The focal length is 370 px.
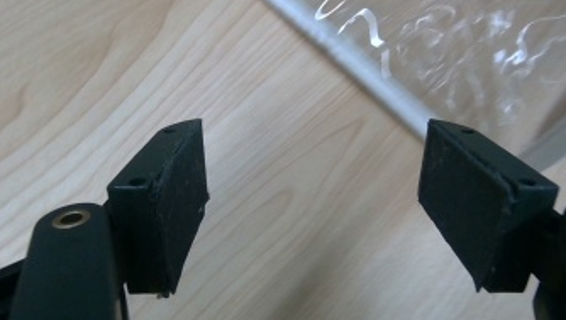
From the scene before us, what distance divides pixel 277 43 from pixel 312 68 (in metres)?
0.024

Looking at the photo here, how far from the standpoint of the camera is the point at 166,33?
7.61 inches

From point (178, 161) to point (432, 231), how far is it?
114 mm

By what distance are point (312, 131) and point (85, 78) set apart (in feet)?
0.376

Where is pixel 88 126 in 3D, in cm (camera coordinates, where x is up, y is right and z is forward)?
(1.6, -9.0, 17.2)

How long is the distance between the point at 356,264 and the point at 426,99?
8.6 centimetres

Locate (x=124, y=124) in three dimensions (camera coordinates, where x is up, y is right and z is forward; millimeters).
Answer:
(17, -74, 173)

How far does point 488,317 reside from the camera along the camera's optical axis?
14.0cm

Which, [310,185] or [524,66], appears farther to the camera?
[524,66]

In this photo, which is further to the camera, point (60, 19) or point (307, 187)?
point (60, 19)

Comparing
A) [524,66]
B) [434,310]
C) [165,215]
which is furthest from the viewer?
[524,66]

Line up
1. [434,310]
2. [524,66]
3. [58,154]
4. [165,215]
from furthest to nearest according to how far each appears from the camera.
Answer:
[524,66], [58,154], [434,310], [165,215]

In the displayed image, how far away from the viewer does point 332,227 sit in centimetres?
15.6

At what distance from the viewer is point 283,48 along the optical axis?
0.192 m

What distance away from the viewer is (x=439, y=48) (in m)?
0.192

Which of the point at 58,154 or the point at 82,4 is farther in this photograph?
the point at 82,4

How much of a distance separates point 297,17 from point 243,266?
12.9 centimetres

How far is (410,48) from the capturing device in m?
0.191

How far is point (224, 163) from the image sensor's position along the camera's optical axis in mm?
167

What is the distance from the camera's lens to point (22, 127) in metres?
0.171

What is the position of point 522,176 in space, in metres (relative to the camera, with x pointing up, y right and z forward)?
(-0.004, 0.050, 0.075)

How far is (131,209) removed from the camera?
0.244 feet

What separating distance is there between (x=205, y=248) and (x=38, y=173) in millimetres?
82
